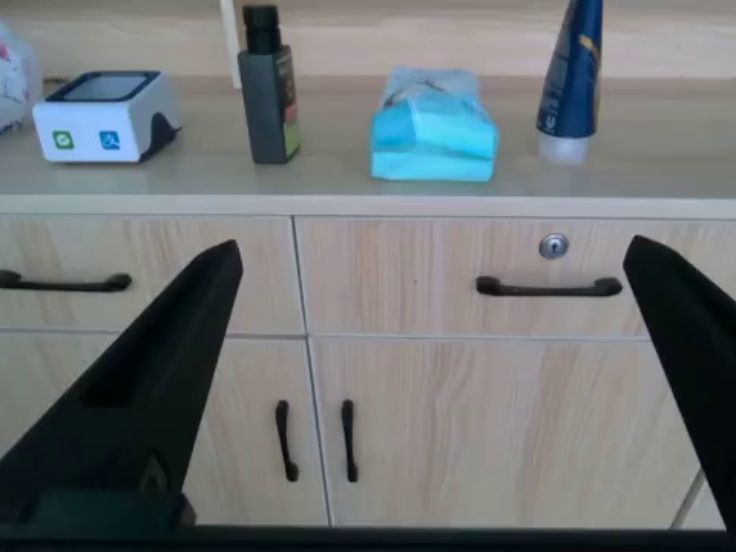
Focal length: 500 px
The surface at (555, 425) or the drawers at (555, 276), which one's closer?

the drawers at (555, 276)

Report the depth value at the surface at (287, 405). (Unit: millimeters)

499 mm

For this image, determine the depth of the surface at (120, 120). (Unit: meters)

0.48 m

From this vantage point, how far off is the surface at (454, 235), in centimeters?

40 cm

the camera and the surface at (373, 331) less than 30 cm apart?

nope

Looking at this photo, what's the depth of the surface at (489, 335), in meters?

0.44 m

